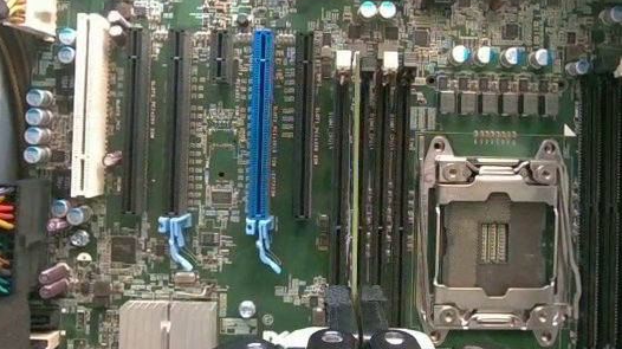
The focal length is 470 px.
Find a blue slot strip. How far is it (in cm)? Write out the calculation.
Position in the image: (258, 223)
Edge pixels: (256, 30), (264, 263)
Size in the image = √((264 − 256)² + (263 − 30)²) = 233 px
Physical size ≈ 11.0 cm
Depth = focal length × physical size / size in the image = 470 × 11.0 / 233 = 22.2 cm
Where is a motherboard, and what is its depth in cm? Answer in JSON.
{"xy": [266, 128], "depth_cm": 22.5}
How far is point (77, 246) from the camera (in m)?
0.23
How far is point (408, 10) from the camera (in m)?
0.23
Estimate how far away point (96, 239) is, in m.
0.23
